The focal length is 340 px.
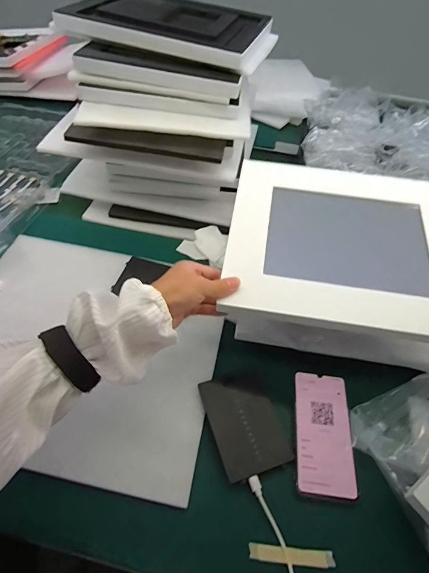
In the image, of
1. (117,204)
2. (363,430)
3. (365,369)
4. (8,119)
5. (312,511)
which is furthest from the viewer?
(8,119)

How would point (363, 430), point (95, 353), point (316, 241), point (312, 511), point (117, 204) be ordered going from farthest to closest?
1. point (117, 204)
2. point (316, 241)
3. point (363, 430)
4. point (312, 511)
5. point (95, 353)

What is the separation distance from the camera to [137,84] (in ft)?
1.72

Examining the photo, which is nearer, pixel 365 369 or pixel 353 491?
pixel 353 491

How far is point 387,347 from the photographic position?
0.45 metres

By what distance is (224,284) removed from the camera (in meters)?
0.39

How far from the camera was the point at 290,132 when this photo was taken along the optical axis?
92.4cm

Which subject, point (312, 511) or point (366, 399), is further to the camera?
point (366, 399)

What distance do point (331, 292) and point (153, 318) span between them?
212 millimetres

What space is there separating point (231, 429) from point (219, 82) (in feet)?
1.60

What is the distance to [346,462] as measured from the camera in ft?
1.33

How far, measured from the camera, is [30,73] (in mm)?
892

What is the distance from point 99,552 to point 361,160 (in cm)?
72.7

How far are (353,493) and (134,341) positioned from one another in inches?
11.68

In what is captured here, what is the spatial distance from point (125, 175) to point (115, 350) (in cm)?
42.6

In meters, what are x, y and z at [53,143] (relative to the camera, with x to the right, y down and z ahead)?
(-0.262, -0.232, 0.559)

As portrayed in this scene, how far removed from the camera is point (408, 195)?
1.577 feet

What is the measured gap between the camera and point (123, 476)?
1.245 feet

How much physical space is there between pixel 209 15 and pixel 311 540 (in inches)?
32.36

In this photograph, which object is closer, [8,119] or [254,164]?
[254,164]

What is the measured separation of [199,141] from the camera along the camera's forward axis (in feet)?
1.75

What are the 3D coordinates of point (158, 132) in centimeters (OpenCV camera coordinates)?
(-8.6, -23.7, 52.7)

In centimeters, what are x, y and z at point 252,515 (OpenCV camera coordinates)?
(4.0, 24.3, 36.4)
